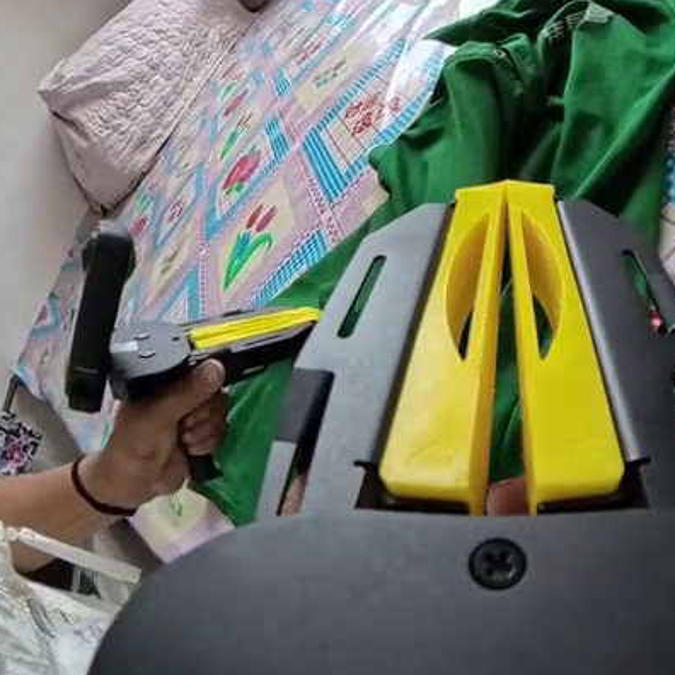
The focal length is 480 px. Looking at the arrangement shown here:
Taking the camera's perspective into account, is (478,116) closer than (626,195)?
No

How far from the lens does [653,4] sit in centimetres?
25.5

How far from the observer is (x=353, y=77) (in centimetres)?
70.9

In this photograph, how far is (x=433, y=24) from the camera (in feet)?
1.904

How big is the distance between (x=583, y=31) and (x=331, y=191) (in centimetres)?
36.0

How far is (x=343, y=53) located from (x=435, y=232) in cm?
86.0

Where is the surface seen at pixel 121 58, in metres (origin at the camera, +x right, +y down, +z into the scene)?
(-1.018, -1.080, 1.812)

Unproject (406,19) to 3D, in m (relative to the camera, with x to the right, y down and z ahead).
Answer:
(0.085, -0.509, 0.662)

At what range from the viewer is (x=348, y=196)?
54.5cm

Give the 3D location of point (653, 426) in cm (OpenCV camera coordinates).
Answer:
(4.4, 1.6, 6.0)

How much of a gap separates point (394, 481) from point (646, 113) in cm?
29.5

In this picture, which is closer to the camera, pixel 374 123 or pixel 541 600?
pixel 541 600

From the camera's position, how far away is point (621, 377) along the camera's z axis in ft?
0.219

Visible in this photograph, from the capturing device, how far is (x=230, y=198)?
2.923ft

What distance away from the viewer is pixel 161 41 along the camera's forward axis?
73.49 inches

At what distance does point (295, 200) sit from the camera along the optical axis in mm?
657

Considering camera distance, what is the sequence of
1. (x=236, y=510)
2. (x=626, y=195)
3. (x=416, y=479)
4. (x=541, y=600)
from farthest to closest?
(x=236, y=510)
(x=626, y=195)
(x=416, y=479)
(x=541, y=600)

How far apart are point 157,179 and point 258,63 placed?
58.4cm

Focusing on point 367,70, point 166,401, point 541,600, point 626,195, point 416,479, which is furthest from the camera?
point 367,70

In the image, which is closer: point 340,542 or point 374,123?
point 340,542

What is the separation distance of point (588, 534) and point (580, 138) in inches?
12.70

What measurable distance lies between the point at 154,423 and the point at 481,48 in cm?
37.1

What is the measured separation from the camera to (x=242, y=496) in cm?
48.0
